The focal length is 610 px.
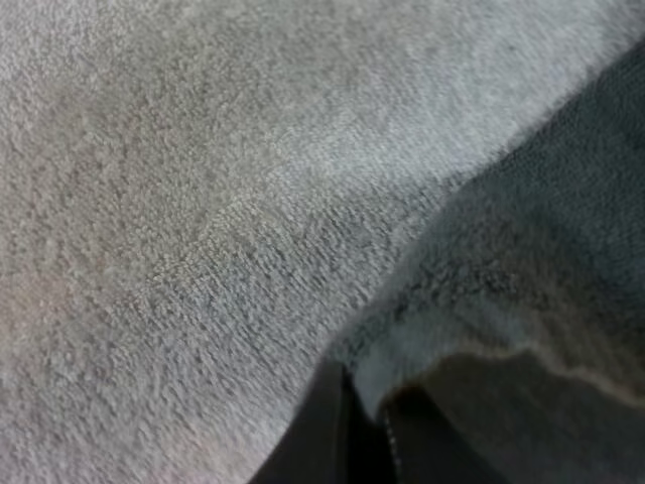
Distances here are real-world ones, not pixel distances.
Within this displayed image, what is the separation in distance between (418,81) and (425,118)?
0.013 m

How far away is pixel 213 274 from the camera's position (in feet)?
0.738

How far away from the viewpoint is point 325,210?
221 mm

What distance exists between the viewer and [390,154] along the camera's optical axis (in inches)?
8.59

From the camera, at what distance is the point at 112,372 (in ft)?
0.753

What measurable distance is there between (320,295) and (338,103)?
0.227 feet

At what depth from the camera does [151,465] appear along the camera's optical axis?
0.232m

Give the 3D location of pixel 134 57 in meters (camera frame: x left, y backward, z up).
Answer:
(0.071, -0.220, 0.069)

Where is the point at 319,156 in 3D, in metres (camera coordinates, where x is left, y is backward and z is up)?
(0.005, -0.219, 0.034)

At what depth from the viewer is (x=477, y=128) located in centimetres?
21.6

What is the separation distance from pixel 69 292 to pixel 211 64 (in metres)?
0.098

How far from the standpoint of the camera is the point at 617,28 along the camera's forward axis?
21.1 centimetres

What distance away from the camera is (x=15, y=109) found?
0.223 meters

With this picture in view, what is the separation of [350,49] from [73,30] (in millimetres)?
99

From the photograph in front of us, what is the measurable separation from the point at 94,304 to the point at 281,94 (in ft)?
0.337

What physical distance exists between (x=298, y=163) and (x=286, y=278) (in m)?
0.042

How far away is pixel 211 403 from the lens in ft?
0.752

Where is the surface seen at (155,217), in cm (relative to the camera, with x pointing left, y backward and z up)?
(6.5, -22.4, 1.3)
